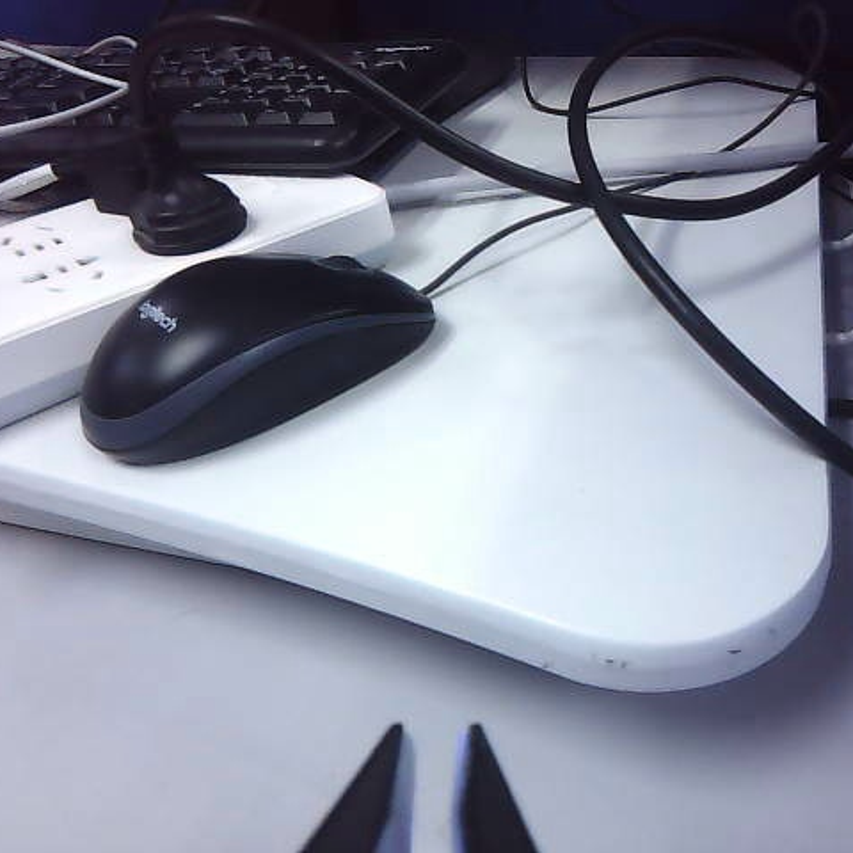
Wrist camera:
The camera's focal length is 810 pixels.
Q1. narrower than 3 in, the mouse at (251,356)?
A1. Yes.

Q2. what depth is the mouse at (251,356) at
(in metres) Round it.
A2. 0.23 m.

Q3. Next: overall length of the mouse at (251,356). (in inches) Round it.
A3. Maybe 4 in.

